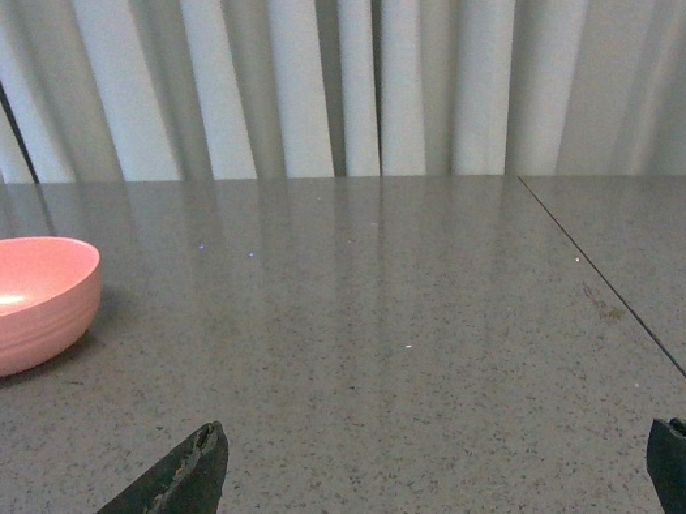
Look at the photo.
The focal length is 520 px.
Prompt: Do you know how far the fingertips are from the bowl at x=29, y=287? A rough figure will do.
Response: 0.39 meters

